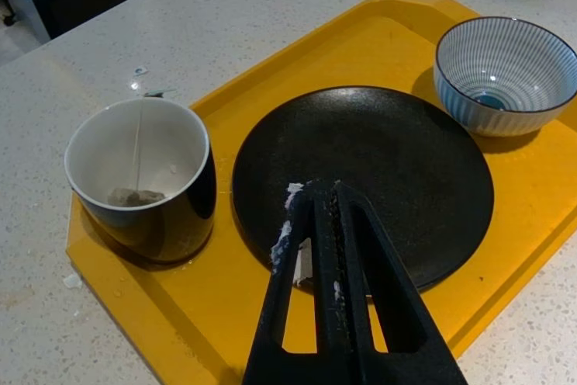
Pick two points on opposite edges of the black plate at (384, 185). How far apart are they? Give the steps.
True span ≈ 20.5 cm
Endpoints: (234, 162), (493, 203)
Span in pixels = √((493 - 234)² + (203 - 162)²) = 262 px
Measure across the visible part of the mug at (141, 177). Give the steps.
True span ≈ 10.8 cm
Endpoints: (129, 99), (154, 260)
Span in pixels = √((154 - 129)² + (260 - 99)²) = 163 px
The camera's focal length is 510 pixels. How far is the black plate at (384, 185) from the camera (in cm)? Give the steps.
Distance from the camera = focal length · true span / span in pixels = 510 · 20.5 / 262 = 39.9 cm
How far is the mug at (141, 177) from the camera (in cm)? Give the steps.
Distance from the camera = focal length · true span / span in pixels = 510 · 10.8 / 163 = 33.8 cm
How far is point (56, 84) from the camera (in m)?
0.488
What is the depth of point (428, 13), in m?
0.506
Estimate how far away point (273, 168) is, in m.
0.413
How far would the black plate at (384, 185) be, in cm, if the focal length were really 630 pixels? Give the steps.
Distance from the camera = focal length · true span / span in pixels = 630 · 20.5 / 262 = 49.3 cm
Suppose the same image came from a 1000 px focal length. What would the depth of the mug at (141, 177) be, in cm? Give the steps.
Distance from the camera = focal length · true span / span in pixels = 1000 · 10.8 / 163 = 66.3 cm
